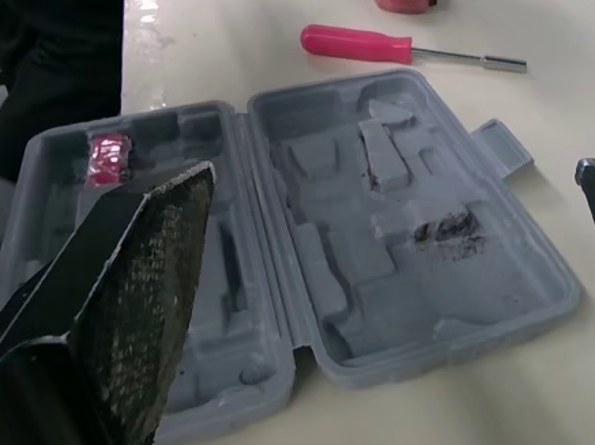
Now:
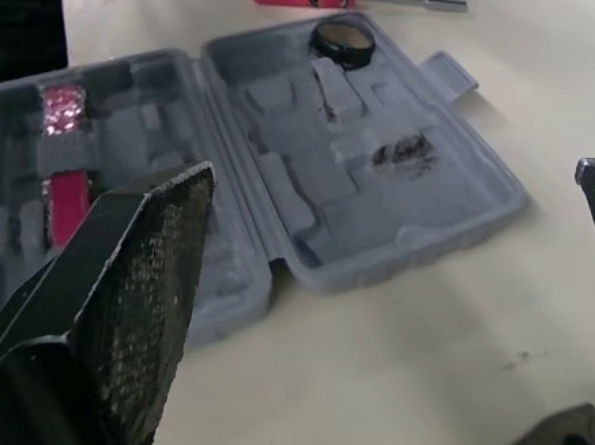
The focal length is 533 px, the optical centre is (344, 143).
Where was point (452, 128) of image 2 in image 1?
[503, 207]
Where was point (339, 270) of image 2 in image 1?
[368, 365]
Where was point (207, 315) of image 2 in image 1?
[224, 408]
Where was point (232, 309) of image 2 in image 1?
[250, 402]
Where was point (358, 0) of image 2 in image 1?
[413, 56]
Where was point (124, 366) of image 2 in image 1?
on the gripper
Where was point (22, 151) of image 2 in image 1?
[65, 200]
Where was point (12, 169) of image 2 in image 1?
[53, 219]
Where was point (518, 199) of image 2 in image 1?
[571, 298]
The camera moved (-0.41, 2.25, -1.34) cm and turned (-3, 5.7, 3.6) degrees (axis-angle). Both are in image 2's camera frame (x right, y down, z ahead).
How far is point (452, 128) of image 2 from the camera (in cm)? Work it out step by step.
In image 1: (503, 207)
Lens distortion: small
With the camera's turn undone = (503, 207) rotated by (3, -5.7, -3.6) degrees = (449, 169)
Disparity in y = 169 - 128 = 41 px
Pixels from centre = 169 - 143 = 26 px
Depth = (focal length × move down - pixels from centre × move ahead) / disparity = (533 × 2.25 - 26 × (-1.34)) / 41 = (1199.25 - (-34.84)) / 41 = 1234.09 / 41 = 30.1 cm
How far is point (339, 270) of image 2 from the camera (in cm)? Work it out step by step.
In image 1: (368, 365)
Lens distortion: small
With the camera's turn undone = (368, 365) rotated by (3, -5.7, -3.6) degrees = (328, 333)
Disparity in y = 333 - 270 = 63 px
Pixels from centre = 333 - 143 = 190 px
Depth = (focal length × move down - pixels from centre × move ahead) / disparity = (533 × 2.25 - 190 × (-1.34)) / 63 = (1199.25 - (-254.6)) / 63 = 1453.85 / 63 = 23.1 cm
